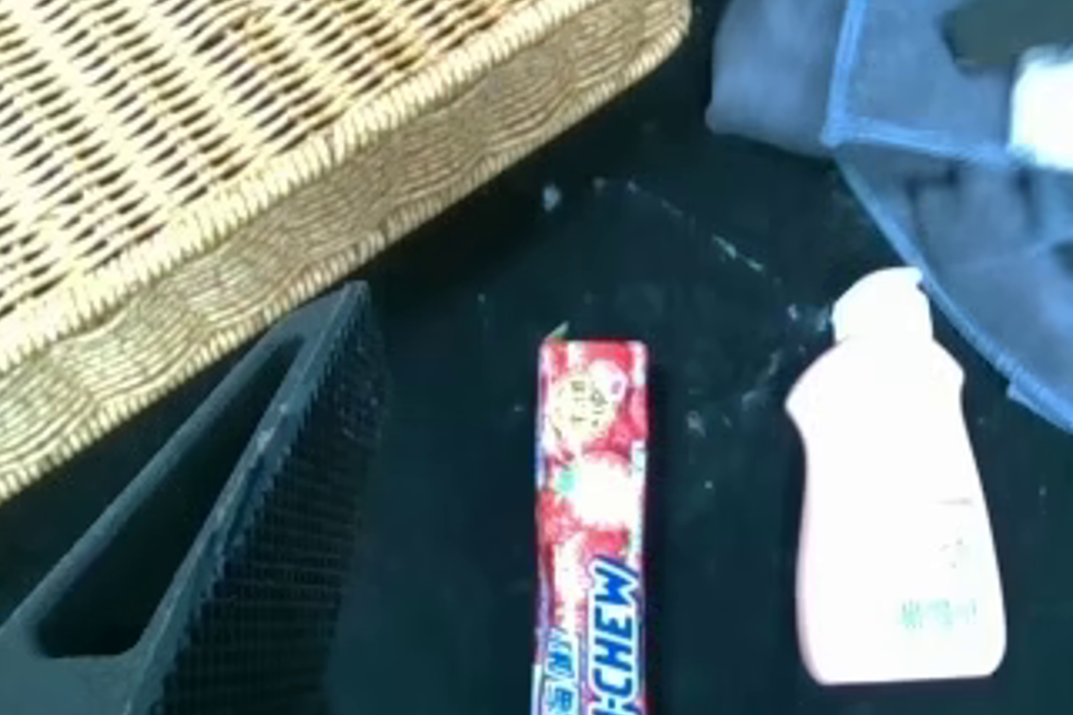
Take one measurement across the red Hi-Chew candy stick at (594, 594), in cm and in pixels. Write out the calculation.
Real size ≈ 2.8 cm
Edge pixels: (536, 594), (643, 594)
Apparent size = 643 - 536 = 107 px
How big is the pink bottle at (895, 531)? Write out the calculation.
Real size ≈ 11.4 cm
Edge pixels: (883, 272), (903, 679)
Apparent size = sqrt((903 - 883)^2 + (679 - 272)^2) = 407 px
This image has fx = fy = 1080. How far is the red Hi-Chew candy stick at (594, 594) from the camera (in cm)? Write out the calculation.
Distance from the camera = focal length * real size / apparent size = 1080 * 2.8 / 107 = 28.3 cm
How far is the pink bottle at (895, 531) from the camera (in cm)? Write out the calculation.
Distance from the camera = focal length * real size / apparent size = 1080 * 11.4 / 407 = 30.3 cm
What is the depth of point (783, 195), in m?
0.344
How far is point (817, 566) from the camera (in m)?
0.285
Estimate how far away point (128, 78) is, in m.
0.317
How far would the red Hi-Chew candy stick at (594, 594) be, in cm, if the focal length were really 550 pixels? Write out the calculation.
Distance from the camera = focal length * real size / apparent size = 550 * 2.8 / 107 = 14.4 cm
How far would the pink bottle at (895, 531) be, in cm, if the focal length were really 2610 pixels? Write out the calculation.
Distance from the camera = focal length * real size / apparent size = 2610 * 11.4 / 407 = 73.1 cm
